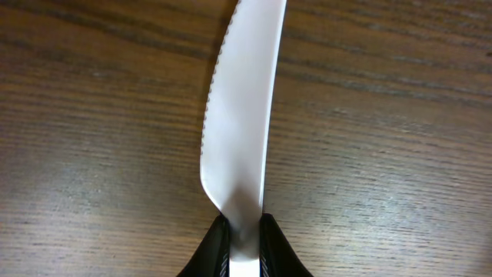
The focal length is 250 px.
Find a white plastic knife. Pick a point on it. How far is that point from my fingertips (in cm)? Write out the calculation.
Where the fingertips would meet: pixel (244, 227), depth ≈ 9.5 cm
White plastic knife: pixel (236, 121), depth ≈ 8.1 cm
Ahead = object depth - fingertip depth = 8.1 - 9.5 = -1.4 cm
Right of the fingertips ≈ -0.3 cm
Down from the fingertips ≈ -3.9 cm
Total distance = √(ahead² + right² + down²) = √((-1.4)² + (-0.3)² + (-3.9)²) = 4.2 cm
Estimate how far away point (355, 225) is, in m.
0.103
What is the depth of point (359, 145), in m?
0.091
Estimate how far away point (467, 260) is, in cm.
11.4
